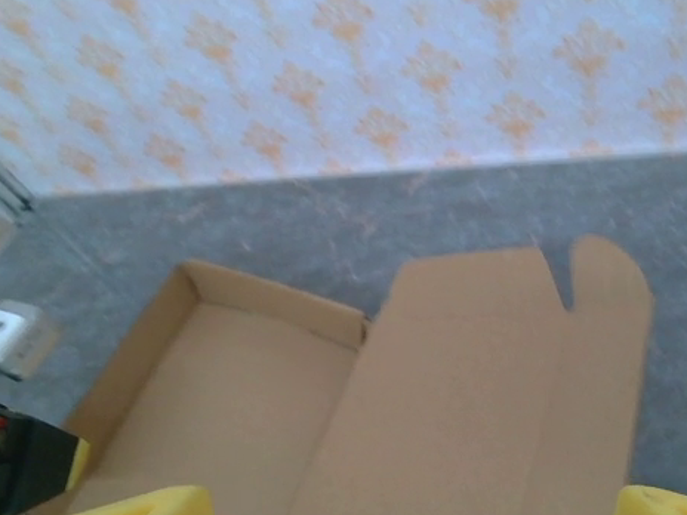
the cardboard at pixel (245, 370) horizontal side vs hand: left
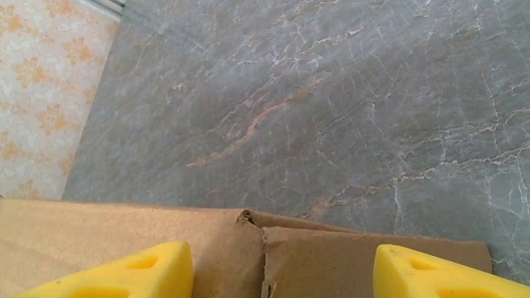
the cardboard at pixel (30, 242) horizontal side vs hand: left
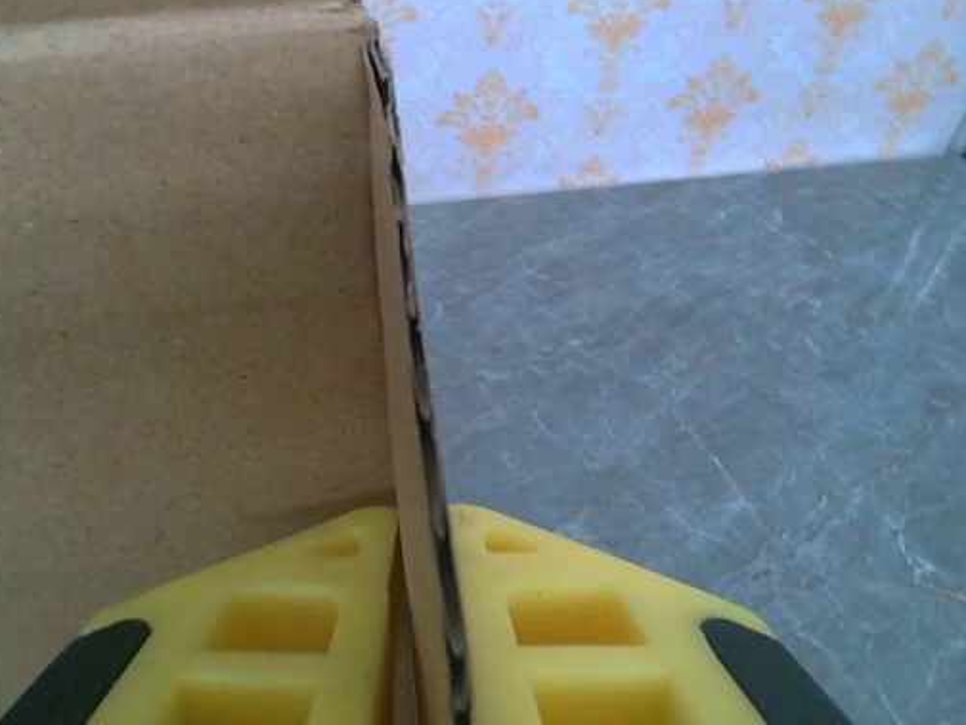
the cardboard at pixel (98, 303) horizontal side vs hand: left
